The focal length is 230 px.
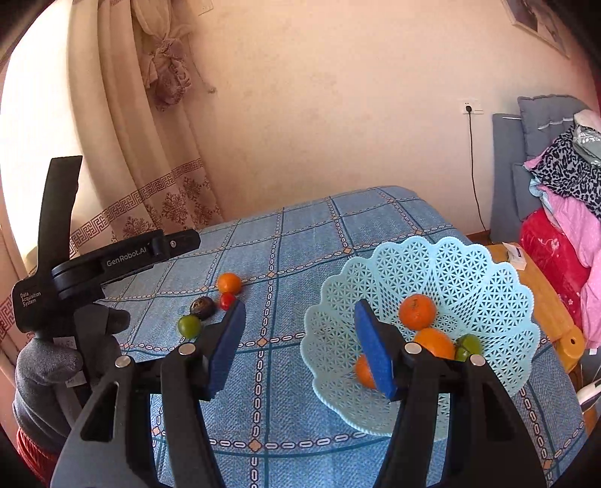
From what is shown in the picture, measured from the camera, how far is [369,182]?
1.15m

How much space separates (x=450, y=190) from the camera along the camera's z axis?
1121 mm

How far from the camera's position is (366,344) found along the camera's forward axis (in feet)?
0.32

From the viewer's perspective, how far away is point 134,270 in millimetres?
116

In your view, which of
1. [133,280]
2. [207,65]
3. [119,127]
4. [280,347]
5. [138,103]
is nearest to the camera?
[280,347]

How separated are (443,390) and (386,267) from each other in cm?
20.4

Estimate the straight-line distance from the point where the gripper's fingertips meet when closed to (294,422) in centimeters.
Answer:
13.3

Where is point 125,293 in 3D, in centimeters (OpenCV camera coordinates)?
(-40.0, 11.0, 41.9)

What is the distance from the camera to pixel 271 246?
44.5cm

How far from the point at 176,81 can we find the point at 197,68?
0.23 m

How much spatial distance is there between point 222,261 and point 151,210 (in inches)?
20.54

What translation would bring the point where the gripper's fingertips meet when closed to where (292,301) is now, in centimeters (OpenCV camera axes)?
(-0.9, 3.8, 17.9)

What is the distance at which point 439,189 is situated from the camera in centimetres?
112.6

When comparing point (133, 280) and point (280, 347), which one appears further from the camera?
point (133, 280)

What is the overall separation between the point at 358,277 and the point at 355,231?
154 millimetres

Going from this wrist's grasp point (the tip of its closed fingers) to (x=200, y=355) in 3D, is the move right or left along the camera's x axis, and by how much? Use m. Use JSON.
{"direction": "left", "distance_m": 0.038}

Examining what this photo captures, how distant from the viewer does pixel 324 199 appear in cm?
59.0

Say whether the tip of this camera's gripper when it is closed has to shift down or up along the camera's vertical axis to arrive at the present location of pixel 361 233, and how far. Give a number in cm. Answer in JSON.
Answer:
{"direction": "up", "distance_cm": 5.9}

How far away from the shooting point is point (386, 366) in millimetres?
73

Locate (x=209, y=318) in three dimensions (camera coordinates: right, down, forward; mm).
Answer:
(-133, 108, 317)

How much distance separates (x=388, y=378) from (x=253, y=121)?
3.917ft

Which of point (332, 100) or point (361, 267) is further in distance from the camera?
point (332, 100)

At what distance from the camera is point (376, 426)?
4.22 inches

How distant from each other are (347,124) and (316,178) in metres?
0.32

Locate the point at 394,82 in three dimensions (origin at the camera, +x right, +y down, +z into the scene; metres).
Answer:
(0.485, -0.818, 0.867)

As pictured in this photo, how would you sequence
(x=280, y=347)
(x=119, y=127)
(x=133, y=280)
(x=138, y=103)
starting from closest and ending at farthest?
(x=280, y=347)
(x=133, y=280)
(x=119, y=127)
(x=138, y=103)

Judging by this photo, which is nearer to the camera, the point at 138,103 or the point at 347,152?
the point at 138,103
